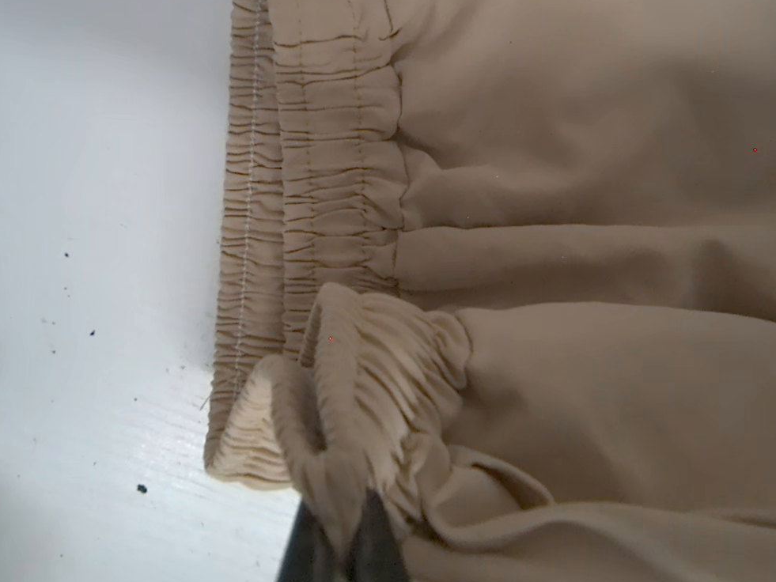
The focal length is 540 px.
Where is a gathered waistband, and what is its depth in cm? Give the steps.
Position in the image: (352, 209)
Edges: (223, 215), (399, 226)
Apparent size = sqrt((399 - 223)^2 + (226 - 215)^2) = 176 px
Real size ≈ 6.2 cm
Distance = focal length * real size / apparent size = 540 * 6.2 / 176 = 19.0 cm
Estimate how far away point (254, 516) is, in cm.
21.0
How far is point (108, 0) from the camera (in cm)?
19.1
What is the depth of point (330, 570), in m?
0.076
